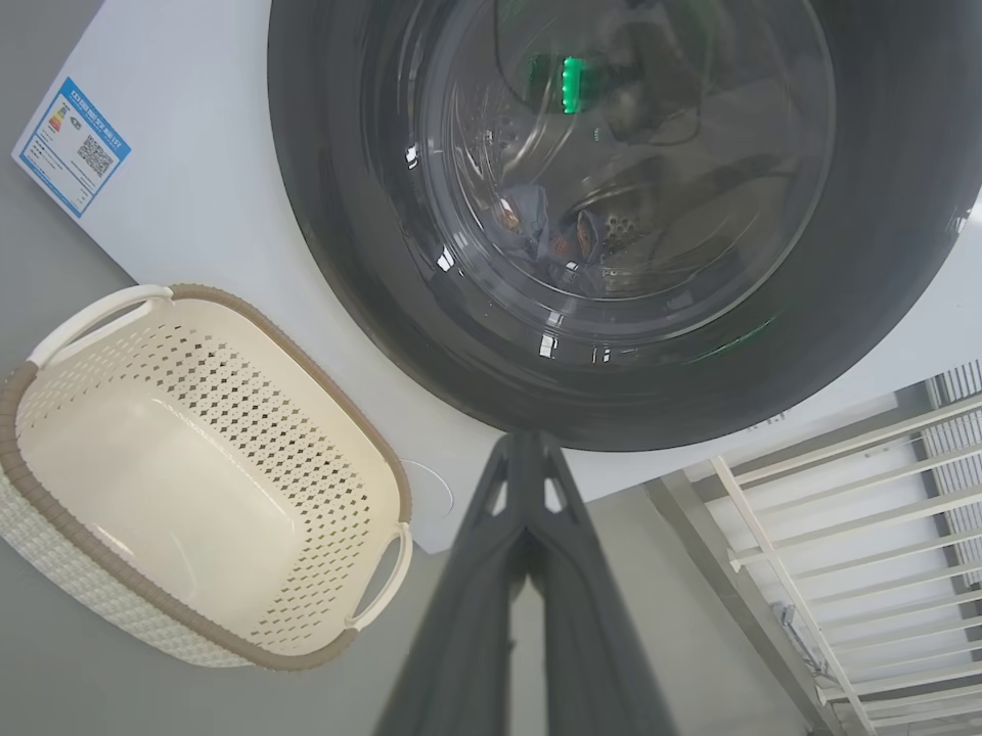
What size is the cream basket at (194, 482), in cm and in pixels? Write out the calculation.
True span: about 29.8 cm
Edge pixels: (41, 343), (358, 631)
Apparent span = sqrt((358 - 41)^2 + (631 - 343)^2) = 428 px
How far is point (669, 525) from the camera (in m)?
1.744
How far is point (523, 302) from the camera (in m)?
0.452
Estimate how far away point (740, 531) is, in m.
2.025
